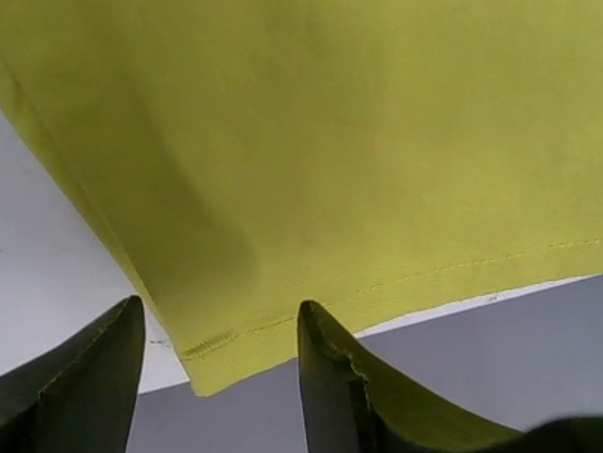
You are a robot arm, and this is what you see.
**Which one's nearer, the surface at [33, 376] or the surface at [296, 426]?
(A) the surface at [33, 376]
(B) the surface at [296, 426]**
(A) the surface at [33, 376]

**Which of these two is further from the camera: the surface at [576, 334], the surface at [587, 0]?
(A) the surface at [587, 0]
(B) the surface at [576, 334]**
(B) the surface at [576, 334]

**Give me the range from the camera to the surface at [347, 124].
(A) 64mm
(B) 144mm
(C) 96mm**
(B) 144mm

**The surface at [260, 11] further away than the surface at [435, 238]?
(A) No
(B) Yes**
(A) No

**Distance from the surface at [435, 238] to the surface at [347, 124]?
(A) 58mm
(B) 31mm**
(A) 58mm

